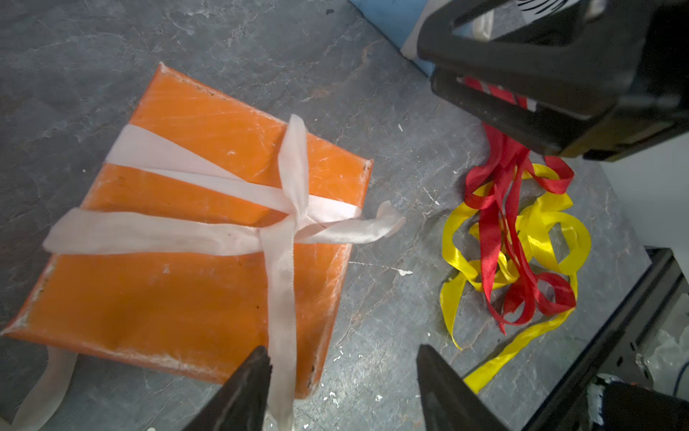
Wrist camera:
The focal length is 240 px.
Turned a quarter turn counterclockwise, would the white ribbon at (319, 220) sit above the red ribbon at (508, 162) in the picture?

no

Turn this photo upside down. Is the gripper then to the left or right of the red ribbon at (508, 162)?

right

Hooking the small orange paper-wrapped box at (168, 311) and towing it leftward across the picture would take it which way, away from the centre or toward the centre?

away from the centre

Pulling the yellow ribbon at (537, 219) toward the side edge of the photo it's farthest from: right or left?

left

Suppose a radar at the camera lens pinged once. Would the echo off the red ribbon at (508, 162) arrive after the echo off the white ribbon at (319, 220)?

yes

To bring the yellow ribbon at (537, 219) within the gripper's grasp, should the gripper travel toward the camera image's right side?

yes

